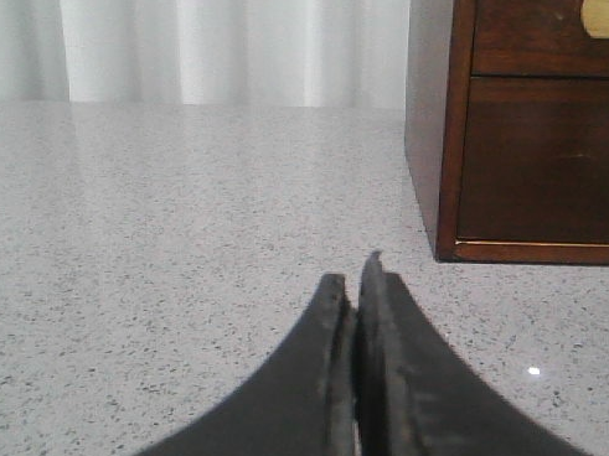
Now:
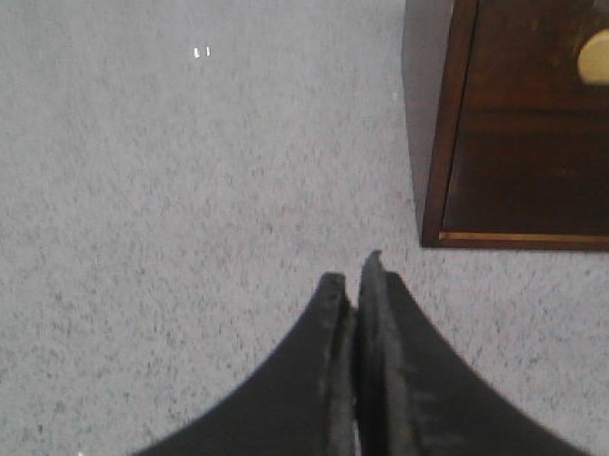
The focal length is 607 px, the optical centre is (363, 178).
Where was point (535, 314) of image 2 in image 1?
[570, 309]
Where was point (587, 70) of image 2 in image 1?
[591, 21]
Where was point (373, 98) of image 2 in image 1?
[378, 167]
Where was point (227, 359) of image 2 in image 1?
[215, 343]
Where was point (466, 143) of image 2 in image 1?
[479, 118]
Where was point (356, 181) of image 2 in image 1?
[363, 217]
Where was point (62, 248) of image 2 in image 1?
[40, 260]
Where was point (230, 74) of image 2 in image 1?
[235, 154]
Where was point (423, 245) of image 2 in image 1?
[439, 260]
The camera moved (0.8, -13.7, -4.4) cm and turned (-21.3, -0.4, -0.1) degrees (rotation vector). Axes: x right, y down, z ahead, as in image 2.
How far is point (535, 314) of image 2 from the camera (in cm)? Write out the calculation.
In image 1: (570, 309)
Lens distortion: small
Without the rotation = (570, 309) rotated by (21.3, 0.4, 0.1) degrees = (573, 81)
Disparity in y = 81 − 314 = -233 px
Pixels from centre = 81 − 178 = -97 px
Depth = (focal length × move down − pixels from centre × move ahead) / disparity = (607 × (-13.7) − (-97) × (-4.4)) / (-233) = (-8315.9 − 426.8) / (-233) = -8742.7 / (-233) = 37.5 cm
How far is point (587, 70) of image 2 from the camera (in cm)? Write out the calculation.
In image 1: (591, 21)
Lens distortion: small
Without the rotation = (591, 21) rotated by (21.3, 0.4, 0.1) degrees = (641, -260)
Disparity in y = -260 − 70 = -330 px
Pixels from centre = -260 − 178 = -438 px
Depth = (focal length × move down − pixels from centre × move ahead) / disparity = (607 × (-13.7) − (-438) × (-4.4)) / (-330) = (-8315.9 − 1927.2) / (-330) = -10243.1 / (-330) = 31.0 cm
